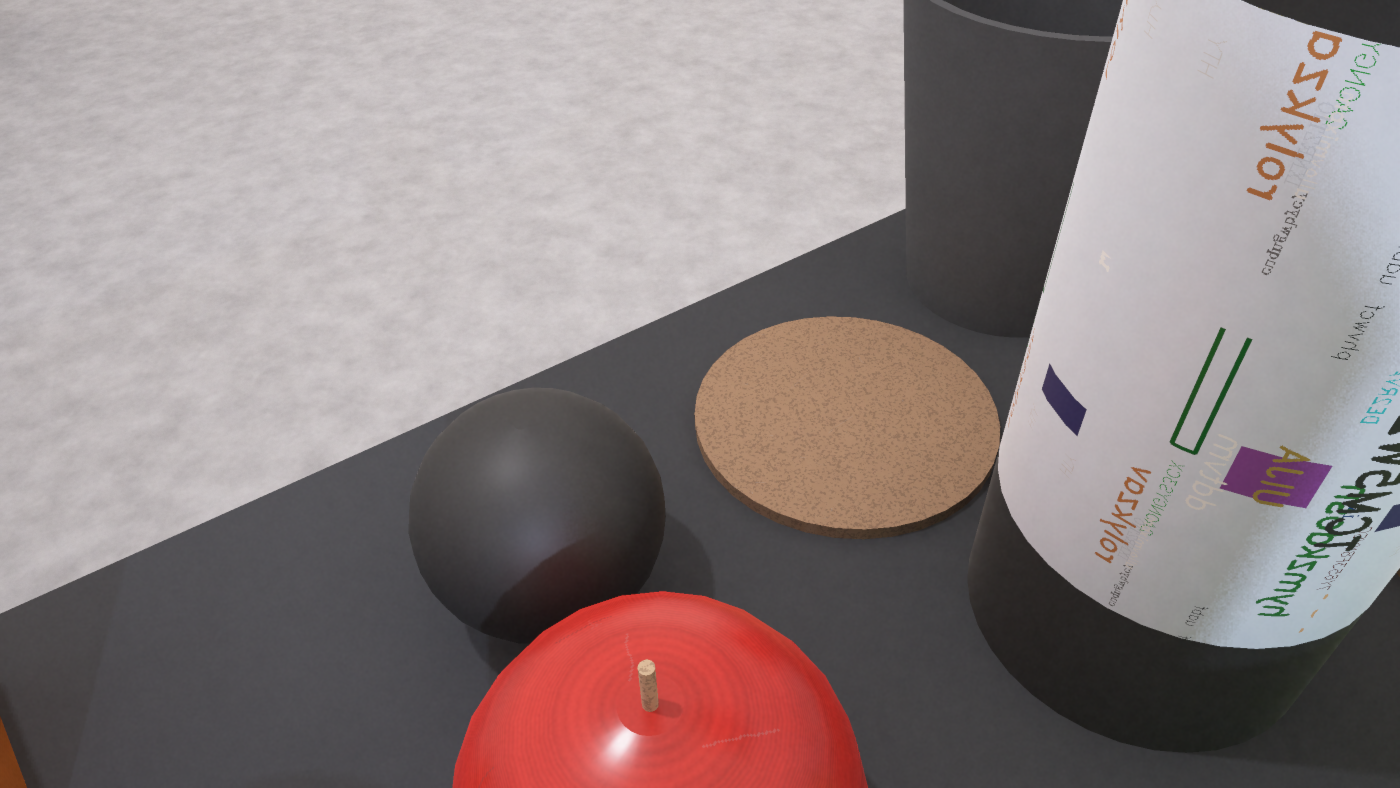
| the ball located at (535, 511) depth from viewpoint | 191 millimetres |
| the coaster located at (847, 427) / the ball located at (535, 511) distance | 110 millimetres |
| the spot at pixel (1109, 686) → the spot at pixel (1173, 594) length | 33 millimetres |
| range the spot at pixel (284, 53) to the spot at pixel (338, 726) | 2719 millimetres |
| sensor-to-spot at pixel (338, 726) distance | 213 millimetres |
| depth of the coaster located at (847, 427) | 271 millimetres |
